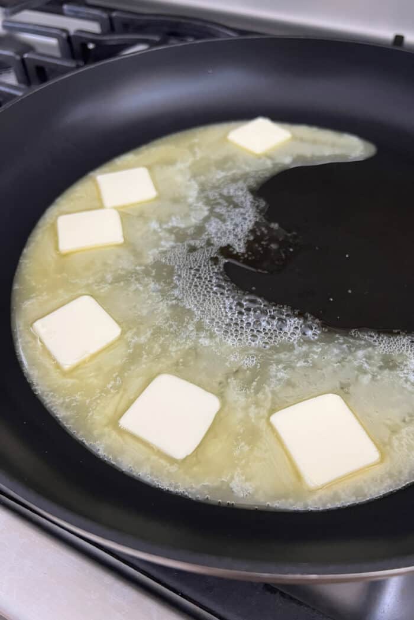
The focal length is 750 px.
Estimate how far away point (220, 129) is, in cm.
42.2
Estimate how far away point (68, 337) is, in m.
0.32
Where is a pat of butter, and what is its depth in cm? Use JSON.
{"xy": [324, 439], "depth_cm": 28.2}
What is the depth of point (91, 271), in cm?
34.6
